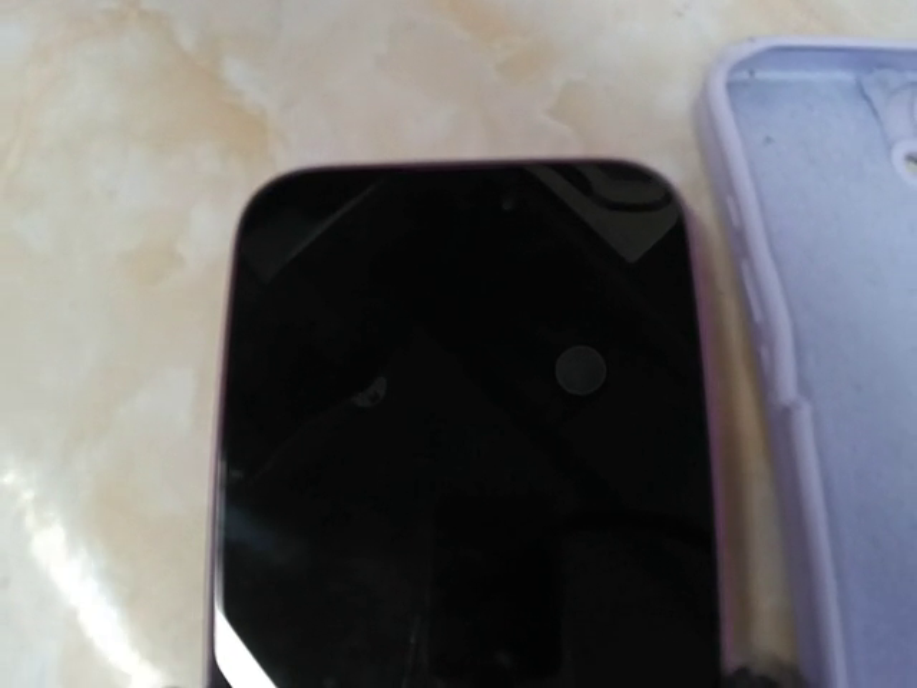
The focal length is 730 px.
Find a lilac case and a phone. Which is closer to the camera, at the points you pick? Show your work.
Lilac case: pixel (807, 118), depth: about 13.0 cm
Phone: pixel (463, 476), depth: about 9.9 cm
Compare the depths: 9.9 < 13.0
Closer to the camera: phone
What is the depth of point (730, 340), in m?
0.117
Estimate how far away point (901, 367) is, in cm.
11.5
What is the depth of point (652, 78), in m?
0.133
